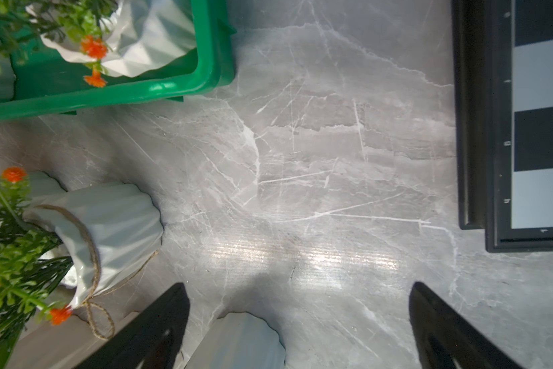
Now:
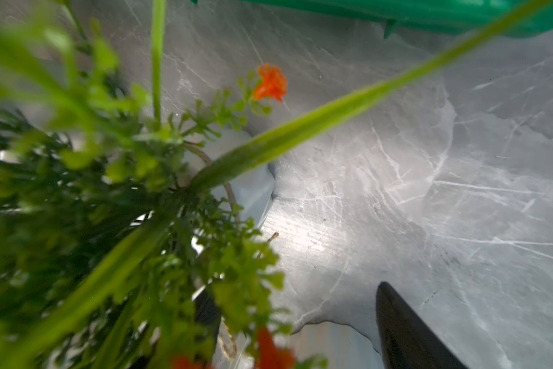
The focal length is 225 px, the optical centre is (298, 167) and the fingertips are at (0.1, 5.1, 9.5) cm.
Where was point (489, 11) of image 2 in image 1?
[169, 89]
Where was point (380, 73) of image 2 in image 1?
[198, 121]
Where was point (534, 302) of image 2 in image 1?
[366, 256]
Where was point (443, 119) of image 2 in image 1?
[246, 138]
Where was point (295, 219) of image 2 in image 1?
[183, 237]
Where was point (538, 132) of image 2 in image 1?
[308, 128]
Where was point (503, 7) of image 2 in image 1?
[172, 85]
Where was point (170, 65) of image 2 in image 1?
[78, 154]
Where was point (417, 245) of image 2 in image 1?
[267, 234]
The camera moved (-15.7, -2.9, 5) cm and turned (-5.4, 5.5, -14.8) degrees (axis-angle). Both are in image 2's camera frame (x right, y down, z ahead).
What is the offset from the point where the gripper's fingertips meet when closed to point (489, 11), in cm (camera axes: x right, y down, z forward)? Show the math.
Same point in image 1: (169, 89)
Lens distortion: small
Without the rotation = (169, 89) rotated by (5.4, -5.5, 14.8) degrees = (162, 22)
Disparity in x = 162 - 489 = -327 px
Pixels from centre = 162 - 298 = -136 px
Depth = (focal length * move right - pixels from centre * move ahead) / disparity = (225 * (-15.7) - (-136) * 5) / (-327) = (-3532.5 - (-680)) / (-327) = -2852.5 / (-327) = 8.7 cm
Right of the camera: about 7.4 cm
Down from the camera: about -5.7 cm
Offset = (right, down, depth) - fingertips = (7.4, -5.7, 8.7) - (0.1, 5.1, 9.5) = (7.3, -10.8, -0.8) cm
Would closing now pinch that exact spot? no
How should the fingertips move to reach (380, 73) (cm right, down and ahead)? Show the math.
Same point in image 1: (198, 121)
Lens distortion: small
Without the rotation = (198, 121) rotated by (5.4, -5.5, 14.8) degrees = (187, 67)
Disparity in x = 187 - 380 = -193 px
Pixels from centre = 187 - 298 = -111 px
Depth = (focal length * move right - pixels from centre * move ahead) / disparity = (225 * (-15.7) - (-111) * 5) / (-193) = (-3532.5 - (-555)) / (-193) = -2977.5 / (-193) = 15.4 cm
Right of the camera: about 5.6 cm
Down from the camera: about -6.0 cm
Offset = (right, down, depth) - fingertips = (5.6, -6.0, 15.4) - (0.1, 5.1, 9.5) = (5.5, -11.1, 5.9) cm
Would closing now pinch that exact spot? no
